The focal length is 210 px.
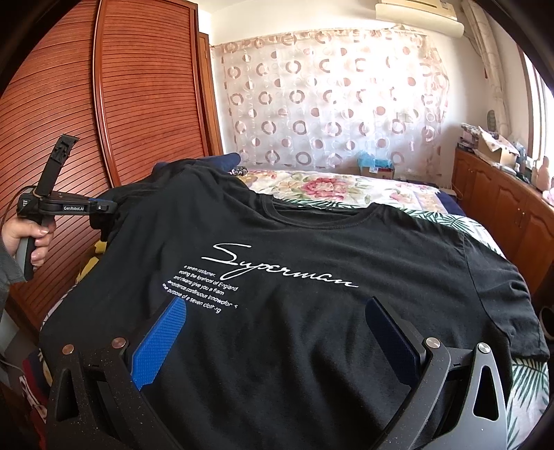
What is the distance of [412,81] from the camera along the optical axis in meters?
1.23

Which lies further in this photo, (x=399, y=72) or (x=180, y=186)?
(x=399, y=72)

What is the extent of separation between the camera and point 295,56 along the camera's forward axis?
1478 mm

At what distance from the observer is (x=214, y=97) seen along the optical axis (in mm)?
1841

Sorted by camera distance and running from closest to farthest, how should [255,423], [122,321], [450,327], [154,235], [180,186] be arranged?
[255,423] → [450,327] → [122,321] → [154,235] → [180,186]

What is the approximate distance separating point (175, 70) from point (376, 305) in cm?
137.1

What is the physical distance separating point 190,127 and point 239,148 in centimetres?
116.1

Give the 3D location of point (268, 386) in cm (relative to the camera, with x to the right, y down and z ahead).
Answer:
(-0.7, 12.4, 15.1)

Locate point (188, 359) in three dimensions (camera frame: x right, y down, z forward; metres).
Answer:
(-0.084, 0.115, 0.169)

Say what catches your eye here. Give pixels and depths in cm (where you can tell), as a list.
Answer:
- wooden wardrobe (139,104): 72.2 cm
- floral bedspread (329,187): 120.6 cm
- low wooden cabinet (502,208)
- black T-shirt (312,249): 29.1 cm

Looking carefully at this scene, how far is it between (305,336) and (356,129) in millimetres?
1979

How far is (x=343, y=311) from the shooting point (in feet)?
0.67

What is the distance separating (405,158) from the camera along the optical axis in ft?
5.39

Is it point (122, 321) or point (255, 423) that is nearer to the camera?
point (255, 423)

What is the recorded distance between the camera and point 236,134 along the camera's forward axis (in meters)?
2.13

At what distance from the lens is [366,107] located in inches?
61.35

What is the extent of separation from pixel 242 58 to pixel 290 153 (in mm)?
1150

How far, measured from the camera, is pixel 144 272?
0.27m
